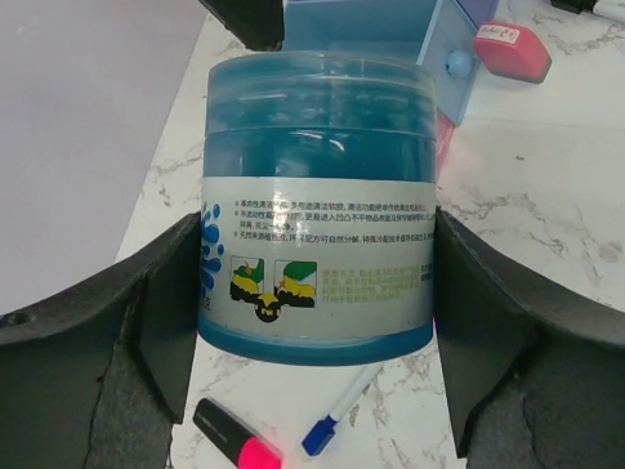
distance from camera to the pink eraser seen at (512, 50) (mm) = 338
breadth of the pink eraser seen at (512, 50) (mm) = 56
